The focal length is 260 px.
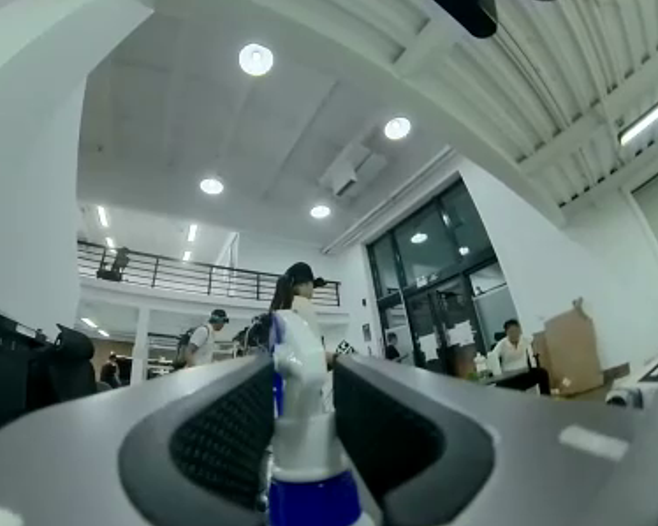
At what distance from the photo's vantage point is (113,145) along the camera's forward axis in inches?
161.12

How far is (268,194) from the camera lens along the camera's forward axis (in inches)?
238.45

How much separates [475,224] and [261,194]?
4.734 meters

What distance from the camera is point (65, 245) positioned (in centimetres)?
196.5

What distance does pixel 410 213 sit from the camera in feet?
20.123

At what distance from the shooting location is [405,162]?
5.511 meters

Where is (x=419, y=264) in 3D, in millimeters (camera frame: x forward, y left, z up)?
(5924, -2052, -62)

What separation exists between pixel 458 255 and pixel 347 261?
317.5 cm

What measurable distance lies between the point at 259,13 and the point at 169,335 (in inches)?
227.11

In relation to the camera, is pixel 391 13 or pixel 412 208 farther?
pixel 412 208

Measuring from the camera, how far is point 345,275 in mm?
7530

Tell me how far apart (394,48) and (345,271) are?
6.468 metres

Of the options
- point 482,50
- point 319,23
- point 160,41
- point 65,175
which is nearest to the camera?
point 319,23

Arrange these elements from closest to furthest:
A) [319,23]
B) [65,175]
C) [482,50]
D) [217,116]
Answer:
[319,23]
[482,50]
[65,175]
[217,116]

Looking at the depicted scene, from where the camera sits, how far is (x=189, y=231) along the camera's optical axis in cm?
600.0

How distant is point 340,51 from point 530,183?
2.288 metres

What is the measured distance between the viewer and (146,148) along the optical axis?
4383 mm

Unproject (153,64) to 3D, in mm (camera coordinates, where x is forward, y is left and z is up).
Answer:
(2983, 2759, 3111)

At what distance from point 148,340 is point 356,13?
5.702m

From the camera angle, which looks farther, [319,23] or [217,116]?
[217,116]

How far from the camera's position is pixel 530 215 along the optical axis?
12.227 ft

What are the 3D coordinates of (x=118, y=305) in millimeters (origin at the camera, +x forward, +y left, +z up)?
(4173, 3928, -903)

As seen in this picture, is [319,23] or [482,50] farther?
[482,50]
